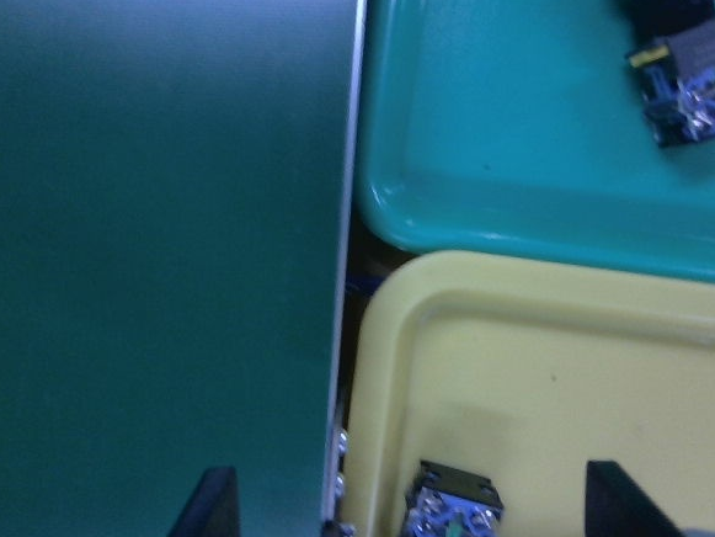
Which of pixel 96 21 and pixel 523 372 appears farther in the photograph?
pixel 523 372

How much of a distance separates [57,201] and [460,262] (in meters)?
0.138

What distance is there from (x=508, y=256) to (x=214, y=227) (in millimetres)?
112

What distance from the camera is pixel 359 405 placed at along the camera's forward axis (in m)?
0.220

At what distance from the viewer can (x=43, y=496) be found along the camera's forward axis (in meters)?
0.185

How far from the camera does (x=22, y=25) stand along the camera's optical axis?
0.171 m

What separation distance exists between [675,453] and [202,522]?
21.7 cm

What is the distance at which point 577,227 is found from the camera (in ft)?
0.766

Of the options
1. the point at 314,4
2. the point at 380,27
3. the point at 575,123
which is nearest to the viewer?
the point at 314,4

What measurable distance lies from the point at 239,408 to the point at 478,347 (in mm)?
112

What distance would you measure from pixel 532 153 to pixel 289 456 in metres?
0.154

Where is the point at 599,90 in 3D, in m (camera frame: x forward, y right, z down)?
(0.236, 0.101, -0.074)

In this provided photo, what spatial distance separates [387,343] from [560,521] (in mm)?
122

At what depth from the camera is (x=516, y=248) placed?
8.75 inches

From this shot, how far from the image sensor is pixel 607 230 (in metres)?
0.234

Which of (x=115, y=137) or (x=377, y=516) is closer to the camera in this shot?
(x=115, y=137)

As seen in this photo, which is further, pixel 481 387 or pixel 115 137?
pixel 481 387

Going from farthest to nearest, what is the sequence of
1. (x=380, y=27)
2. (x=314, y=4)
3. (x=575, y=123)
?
(x=575, y=123) → (x=380, y=27) → (x=314, y=4)

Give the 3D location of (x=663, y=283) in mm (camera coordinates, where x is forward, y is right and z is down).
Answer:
(217, 117, 6)

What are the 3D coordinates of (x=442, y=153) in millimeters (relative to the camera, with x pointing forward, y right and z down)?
(240, 36, -48)

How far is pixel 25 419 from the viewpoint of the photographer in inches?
7.18

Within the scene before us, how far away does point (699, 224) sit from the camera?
0.238m

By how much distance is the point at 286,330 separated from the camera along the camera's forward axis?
0.581ft
